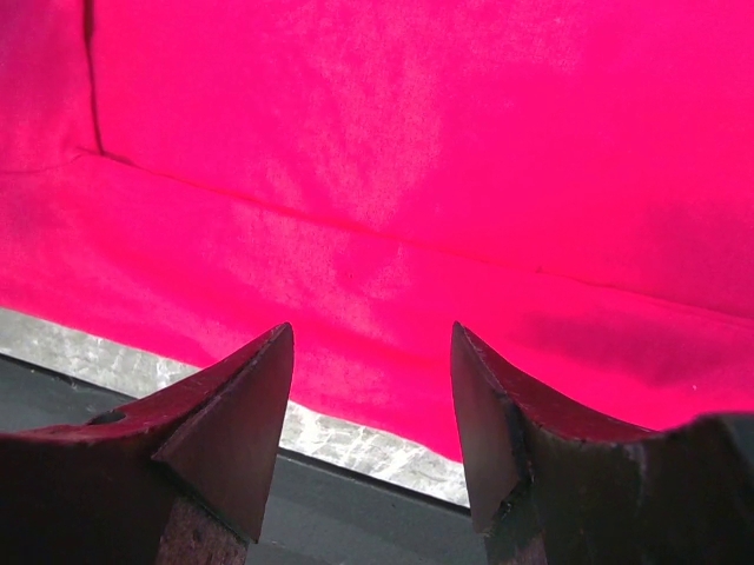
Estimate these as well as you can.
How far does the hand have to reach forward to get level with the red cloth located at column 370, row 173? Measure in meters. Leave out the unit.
0.084
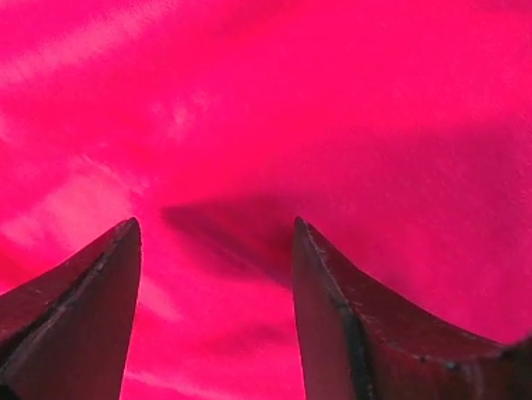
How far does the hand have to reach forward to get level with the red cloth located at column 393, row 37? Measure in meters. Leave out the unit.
0.027
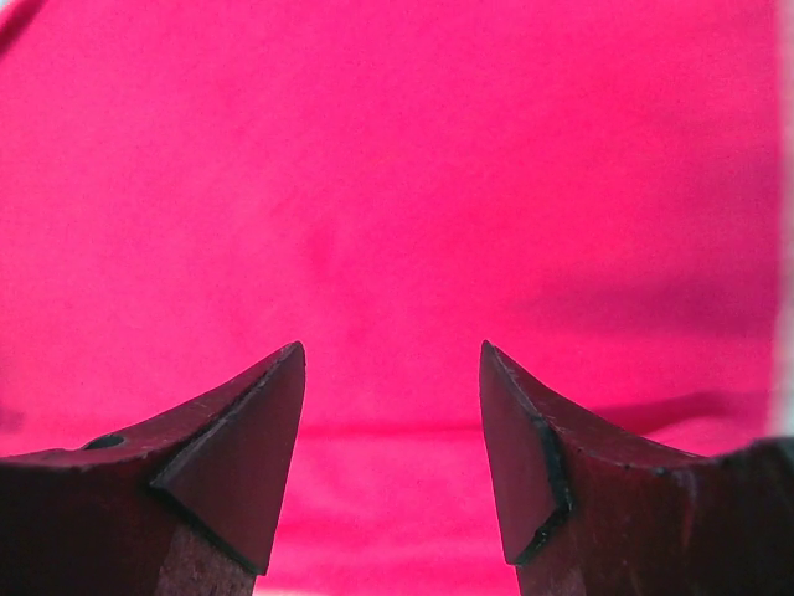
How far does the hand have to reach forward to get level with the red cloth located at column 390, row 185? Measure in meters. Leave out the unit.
0.086
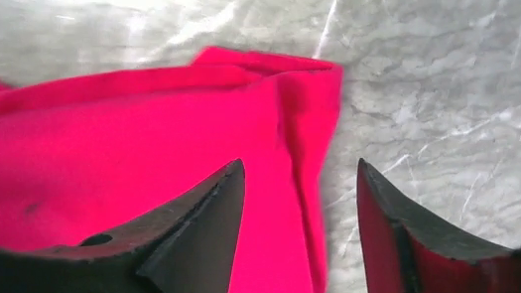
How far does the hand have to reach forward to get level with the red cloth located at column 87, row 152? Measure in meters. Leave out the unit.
0.049
